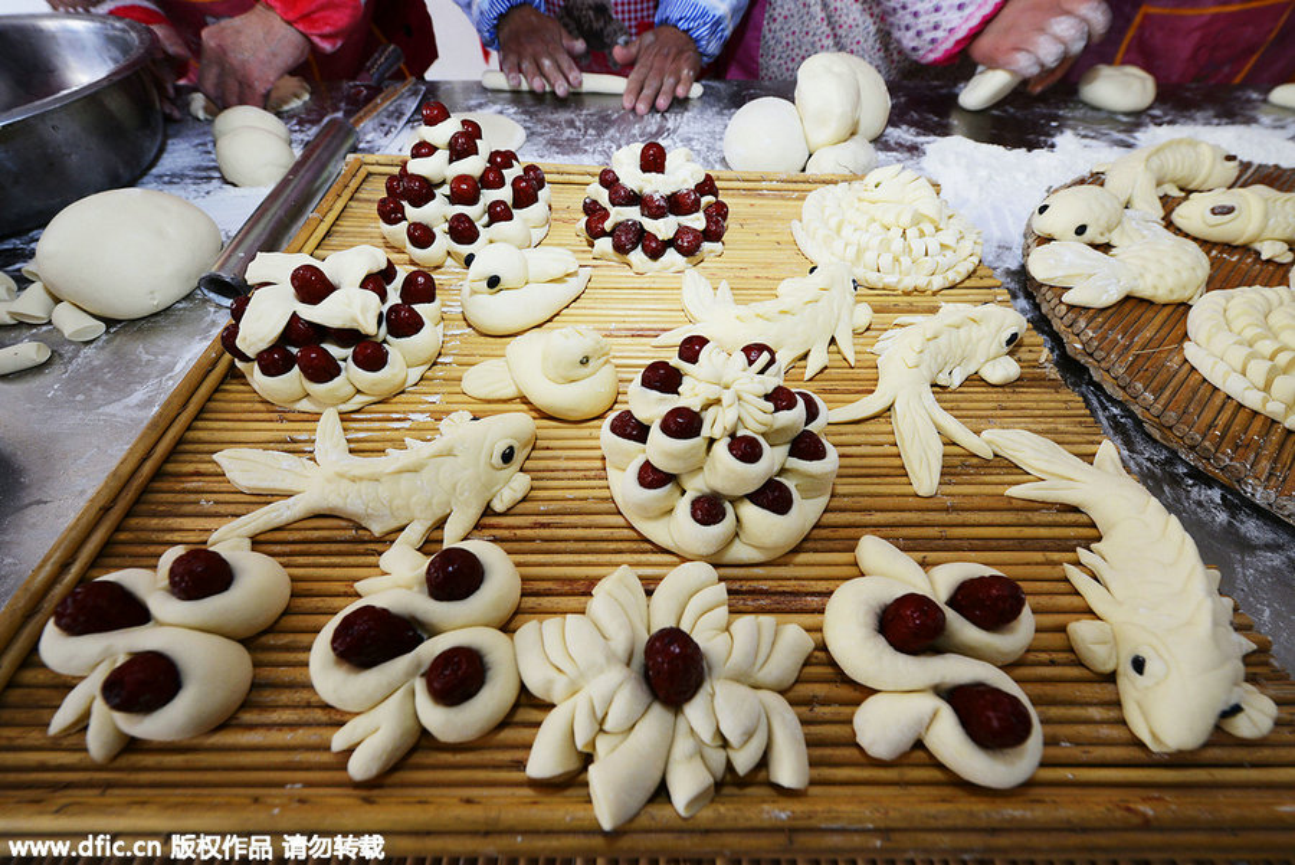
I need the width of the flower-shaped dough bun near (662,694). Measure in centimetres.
around 10.7 centimetres
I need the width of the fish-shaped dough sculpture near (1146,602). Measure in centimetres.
around 7.2 centimetres
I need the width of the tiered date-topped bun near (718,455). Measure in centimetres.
around 10.7 centimetres
